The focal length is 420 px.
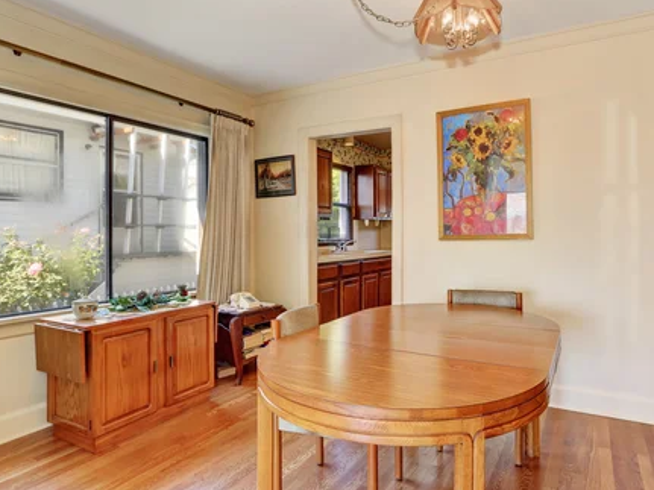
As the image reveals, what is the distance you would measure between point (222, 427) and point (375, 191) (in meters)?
3.77

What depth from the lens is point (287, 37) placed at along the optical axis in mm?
2858

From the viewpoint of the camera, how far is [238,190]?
3.98m

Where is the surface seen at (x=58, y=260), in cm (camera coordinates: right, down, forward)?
(-176, 9, 294)

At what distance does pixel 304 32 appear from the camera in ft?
9.12

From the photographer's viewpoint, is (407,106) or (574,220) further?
(407,106)

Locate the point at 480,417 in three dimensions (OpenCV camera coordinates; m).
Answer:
(0.40, 0.45, 1.09)

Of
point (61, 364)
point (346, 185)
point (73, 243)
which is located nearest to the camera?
point (61, 364)

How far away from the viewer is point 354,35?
281 centimetres

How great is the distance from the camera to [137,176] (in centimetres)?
340

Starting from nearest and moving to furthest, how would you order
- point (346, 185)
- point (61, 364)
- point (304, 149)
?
point (61, 364), point (304, 149), point (346, 185)

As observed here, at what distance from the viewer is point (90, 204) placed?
3107 millimetres

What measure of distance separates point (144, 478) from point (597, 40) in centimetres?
364

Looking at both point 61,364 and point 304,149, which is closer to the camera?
point 61,364

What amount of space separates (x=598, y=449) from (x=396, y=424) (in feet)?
6.07

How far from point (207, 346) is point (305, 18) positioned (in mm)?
2343

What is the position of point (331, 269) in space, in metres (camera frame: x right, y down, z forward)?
(0.06, 0.24, 4.34)

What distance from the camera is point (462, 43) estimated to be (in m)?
1.80

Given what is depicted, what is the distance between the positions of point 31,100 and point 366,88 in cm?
235

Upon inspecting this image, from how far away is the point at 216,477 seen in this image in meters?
2.17

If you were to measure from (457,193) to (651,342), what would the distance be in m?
1.55

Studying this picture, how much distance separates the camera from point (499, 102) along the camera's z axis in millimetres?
2916

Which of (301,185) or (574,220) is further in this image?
(301,185)
